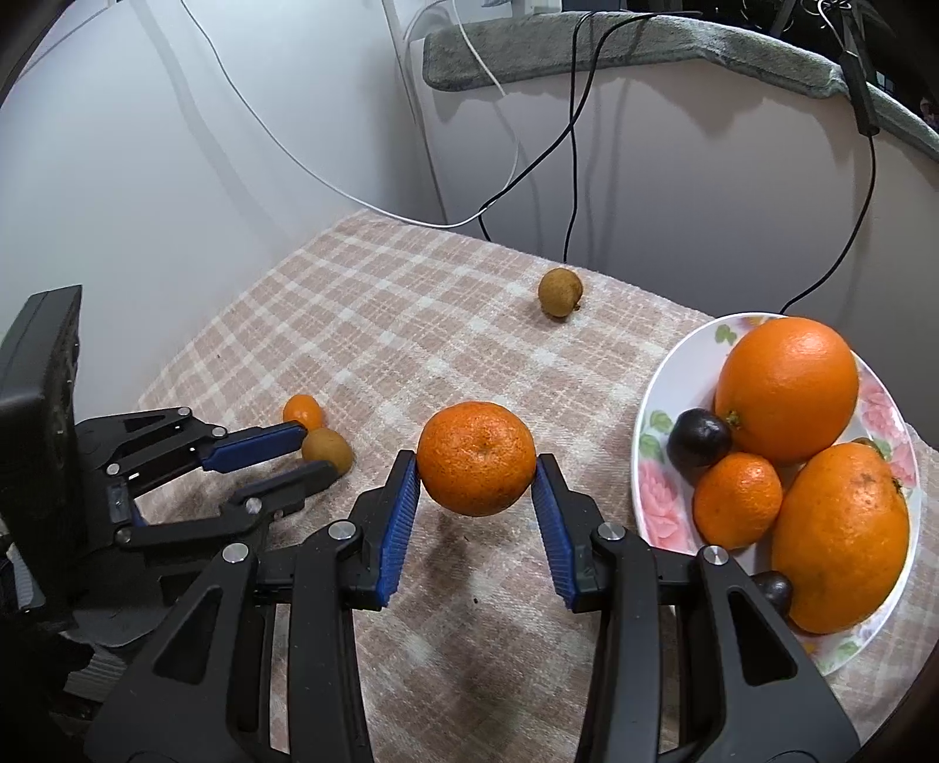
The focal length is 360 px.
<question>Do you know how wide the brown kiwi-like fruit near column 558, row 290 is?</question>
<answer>1.0 inches</answer>
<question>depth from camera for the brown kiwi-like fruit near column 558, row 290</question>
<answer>8.1 inches</answer>
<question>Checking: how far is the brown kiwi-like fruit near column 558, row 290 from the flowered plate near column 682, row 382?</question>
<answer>3.6 inches</answer>
